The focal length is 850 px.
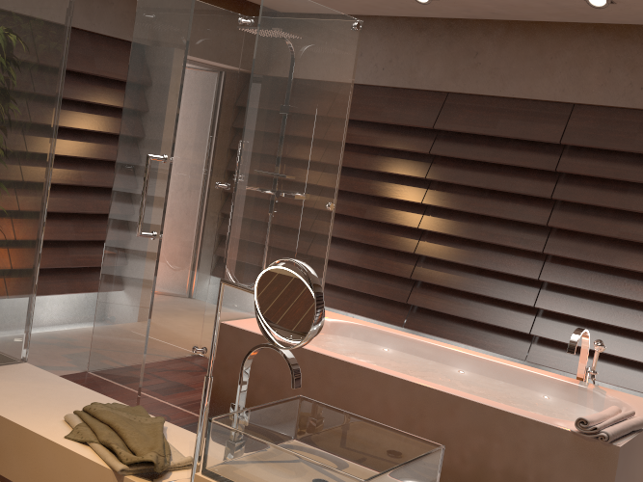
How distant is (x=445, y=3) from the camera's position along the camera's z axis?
5.53 m

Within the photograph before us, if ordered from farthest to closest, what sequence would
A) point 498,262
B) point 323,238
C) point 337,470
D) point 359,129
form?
point 359,129 > point 498,262 > point 323,238 > point 337,470

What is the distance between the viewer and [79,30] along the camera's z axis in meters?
5.78

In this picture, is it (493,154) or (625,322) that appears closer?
(625,322)

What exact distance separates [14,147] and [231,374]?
199 cm

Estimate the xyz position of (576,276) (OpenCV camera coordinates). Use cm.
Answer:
(172, 24, 575)

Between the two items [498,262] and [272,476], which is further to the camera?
[498,262]

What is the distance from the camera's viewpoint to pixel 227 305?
14.3 ft

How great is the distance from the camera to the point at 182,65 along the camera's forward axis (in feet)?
13.0

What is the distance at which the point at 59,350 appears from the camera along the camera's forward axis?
17.2 ft

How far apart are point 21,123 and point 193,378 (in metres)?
2.71

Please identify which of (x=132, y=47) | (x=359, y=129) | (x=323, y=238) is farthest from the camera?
(x=359, y=129)

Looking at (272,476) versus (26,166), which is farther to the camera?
(26,166)

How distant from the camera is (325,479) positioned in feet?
5.59

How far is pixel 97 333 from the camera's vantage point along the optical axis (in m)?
4.76

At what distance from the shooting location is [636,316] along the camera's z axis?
553 centimetres

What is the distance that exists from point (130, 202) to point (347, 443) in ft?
8.84

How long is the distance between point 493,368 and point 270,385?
3.70 feet

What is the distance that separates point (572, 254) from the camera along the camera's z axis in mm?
5741

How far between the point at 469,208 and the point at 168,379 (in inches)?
98.8

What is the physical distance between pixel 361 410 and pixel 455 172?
2.84 meters

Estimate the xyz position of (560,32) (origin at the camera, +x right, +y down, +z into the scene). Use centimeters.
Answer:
(166, -145, 584)

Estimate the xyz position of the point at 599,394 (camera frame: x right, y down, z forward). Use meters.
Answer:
(1.30, 0.72, 4.02)
